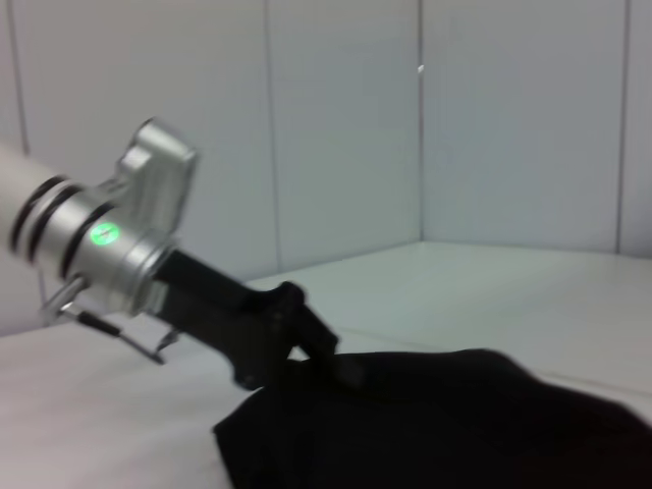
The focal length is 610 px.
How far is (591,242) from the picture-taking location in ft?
3.62

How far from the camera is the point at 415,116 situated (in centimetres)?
129.1

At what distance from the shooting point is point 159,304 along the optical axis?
398 millimetres

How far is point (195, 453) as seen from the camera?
42.4 centimetres

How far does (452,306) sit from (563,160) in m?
0.48

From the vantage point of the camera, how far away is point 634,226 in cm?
104.9

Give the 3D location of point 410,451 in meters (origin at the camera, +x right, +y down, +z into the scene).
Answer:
(0.050, 0.132, 0.400)

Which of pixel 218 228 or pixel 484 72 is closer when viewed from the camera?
pixel 218 228

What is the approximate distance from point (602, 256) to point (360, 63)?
55.6 centimetres

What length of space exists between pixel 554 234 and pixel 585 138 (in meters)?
0.18

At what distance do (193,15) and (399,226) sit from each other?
594 mm

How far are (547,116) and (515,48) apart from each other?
5.55 inches

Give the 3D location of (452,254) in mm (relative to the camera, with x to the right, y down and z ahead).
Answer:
(230, 15, 1172)

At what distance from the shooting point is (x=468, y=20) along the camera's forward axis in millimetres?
1200

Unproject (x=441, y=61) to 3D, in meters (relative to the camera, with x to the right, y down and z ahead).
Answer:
(0.222, -0.374, 1.253)

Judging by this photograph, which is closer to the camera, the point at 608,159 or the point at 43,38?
the point at 43,38

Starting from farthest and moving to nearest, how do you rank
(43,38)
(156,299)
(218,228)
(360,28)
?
(360,28), (218,228), (43,38), (156,299)

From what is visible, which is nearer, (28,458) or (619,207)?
(28,458)

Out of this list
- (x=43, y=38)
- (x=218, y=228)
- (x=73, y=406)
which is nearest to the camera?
(x=73, y=406)

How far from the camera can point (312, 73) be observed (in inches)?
42.87

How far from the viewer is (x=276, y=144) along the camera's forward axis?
3.443ft

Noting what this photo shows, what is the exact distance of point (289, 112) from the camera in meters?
1.06

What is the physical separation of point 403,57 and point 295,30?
11.16 inches
